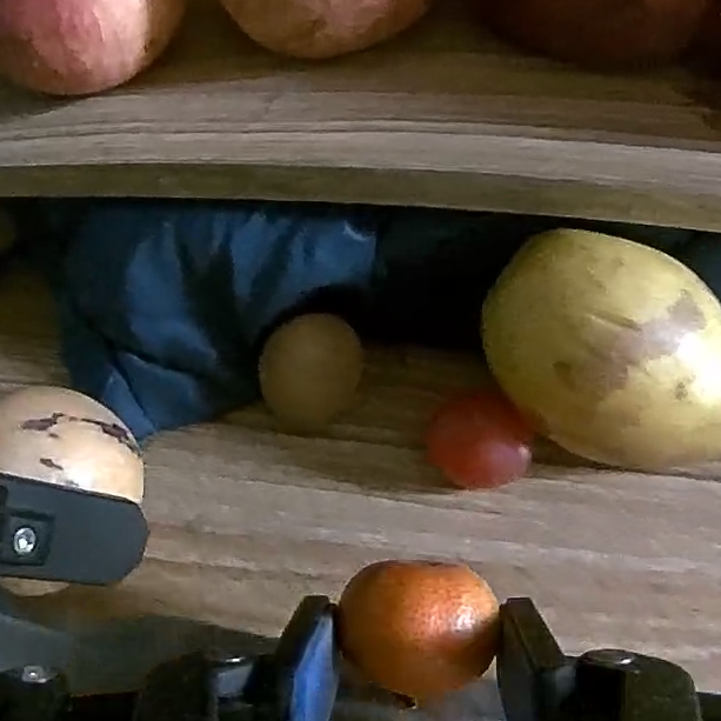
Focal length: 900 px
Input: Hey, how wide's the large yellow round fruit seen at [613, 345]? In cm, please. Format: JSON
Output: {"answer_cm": 6.5}
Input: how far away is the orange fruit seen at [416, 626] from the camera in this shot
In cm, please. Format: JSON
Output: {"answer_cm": 13.0}
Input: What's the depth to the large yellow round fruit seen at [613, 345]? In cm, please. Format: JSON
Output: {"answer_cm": 17.7}
